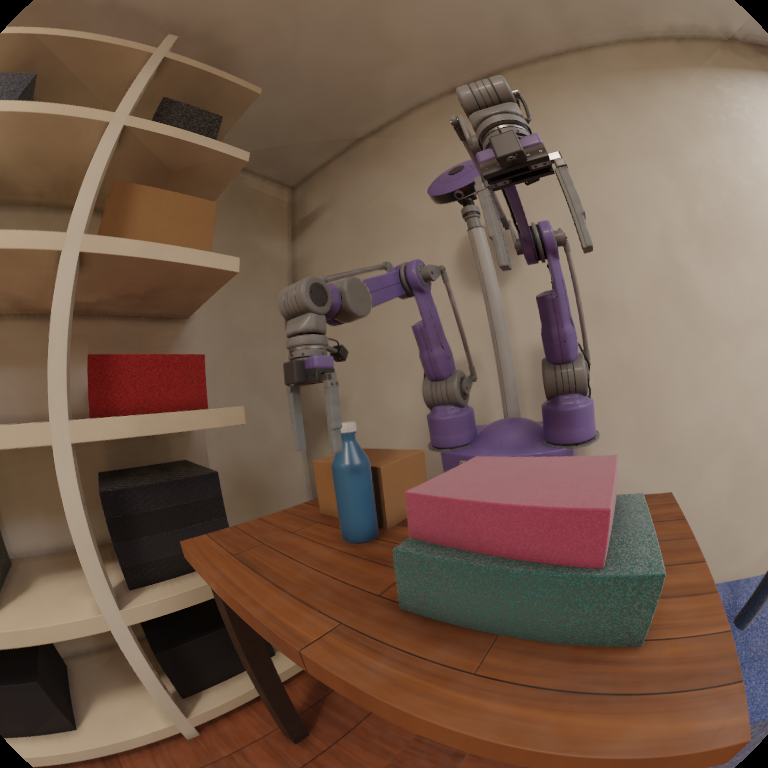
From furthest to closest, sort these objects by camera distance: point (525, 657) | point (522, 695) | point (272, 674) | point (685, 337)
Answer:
point (685, 337)
point (272, 674)
point (525, 657)
point (522, 695)

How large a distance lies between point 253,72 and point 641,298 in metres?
1.955

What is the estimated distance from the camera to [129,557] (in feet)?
1.737

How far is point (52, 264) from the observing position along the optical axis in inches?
16.61

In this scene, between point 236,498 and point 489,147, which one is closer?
point 489,147

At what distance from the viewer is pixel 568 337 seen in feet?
2.101

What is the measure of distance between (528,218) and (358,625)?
1.347 meters

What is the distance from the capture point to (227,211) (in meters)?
1.559

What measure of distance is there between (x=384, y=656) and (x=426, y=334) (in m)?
0.740

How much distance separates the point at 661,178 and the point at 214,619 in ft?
7.334

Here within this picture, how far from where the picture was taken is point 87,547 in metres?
0.399

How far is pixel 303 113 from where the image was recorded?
125.5 centimetres

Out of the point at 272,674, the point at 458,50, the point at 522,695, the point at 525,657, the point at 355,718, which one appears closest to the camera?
the point at 522,695

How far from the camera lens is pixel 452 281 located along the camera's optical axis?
4.160 feet

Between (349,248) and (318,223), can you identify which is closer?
(349,248)

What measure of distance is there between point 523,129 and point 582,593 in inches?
18.71

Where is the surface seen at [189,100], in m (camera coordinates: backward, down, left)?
(-0.743, -1.193, 0.819)

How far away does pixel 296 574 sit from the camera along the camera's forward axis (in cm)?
40.7

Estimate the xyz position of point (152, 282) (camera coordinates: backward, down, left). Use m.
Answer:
(-0.722, -0.302, 0.689)

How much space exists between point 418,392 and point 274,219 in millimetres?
1537

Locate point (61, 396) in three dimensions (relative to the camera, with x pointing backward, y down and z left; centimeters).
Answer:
(-41.4, 2.7, 68.7)

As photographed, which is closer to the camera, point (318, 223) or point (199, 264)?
point (199, 264)

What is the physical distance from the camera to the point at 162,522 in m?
0.630
